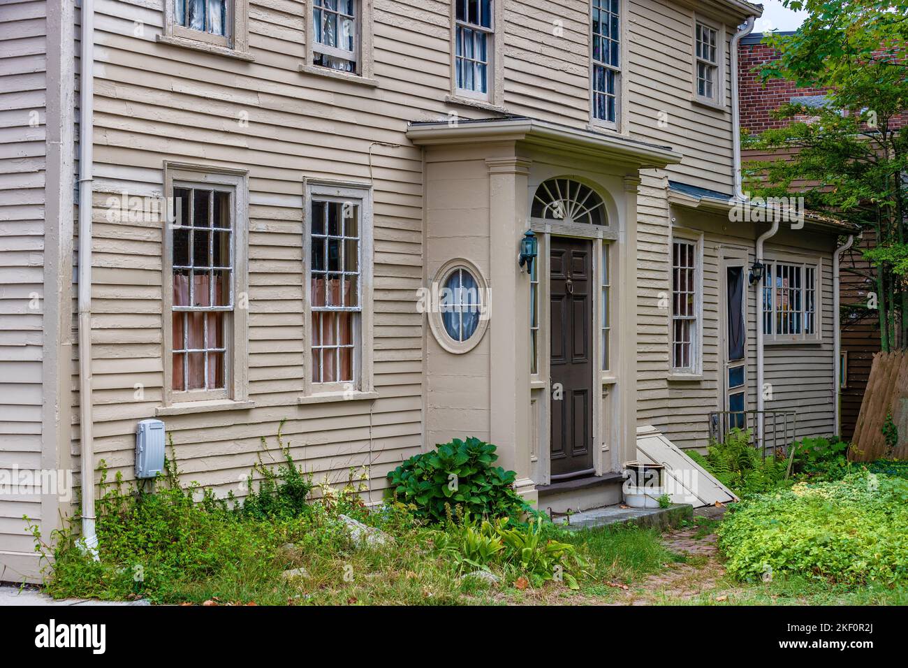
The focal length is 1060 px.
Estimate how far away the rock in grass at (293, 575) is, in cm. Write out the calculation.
Opposite edges: (281, 577), (308, 572)
Physical size ≈ 20.5 cm
Size in pixels = √((308 - 281)² + (577 - 572)²) = 27 px
Distance = focal length × physical size / size in pixels = 1060 × 20.5 / 27 = 804.8 cm
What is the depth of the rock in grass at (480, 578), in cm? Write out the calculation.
Opposite edges: (462, 575), (499, 583)
Physical size ≈ 30.3 cm
Size in pixels = √((499 - 462)² + (583 - 575)²) = 38 px
Distance = focal length × physical size / size in pixels = 1060 × 30.3 / 38 = 845.2 cm
